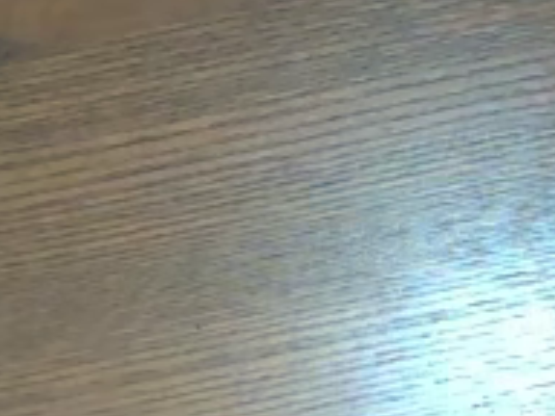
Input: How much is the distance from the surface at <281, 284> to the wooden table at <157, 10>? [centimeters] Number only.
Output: 6.5
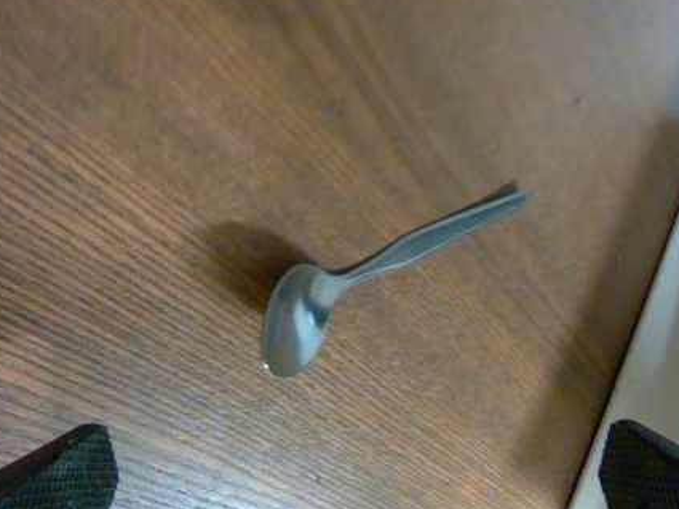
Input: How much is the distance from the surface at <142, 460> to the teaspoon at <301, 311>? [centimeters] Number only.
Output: 5.3
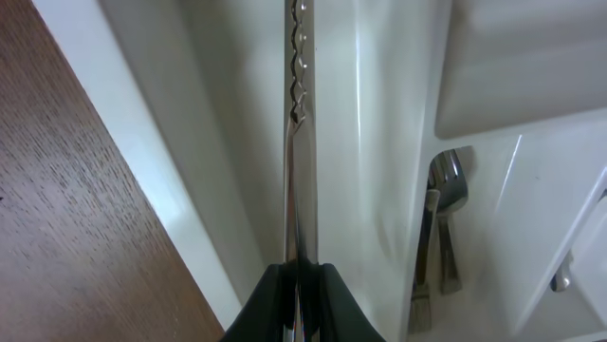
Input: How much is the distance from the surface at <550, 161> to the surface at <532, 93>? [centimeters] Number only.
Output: 7.0
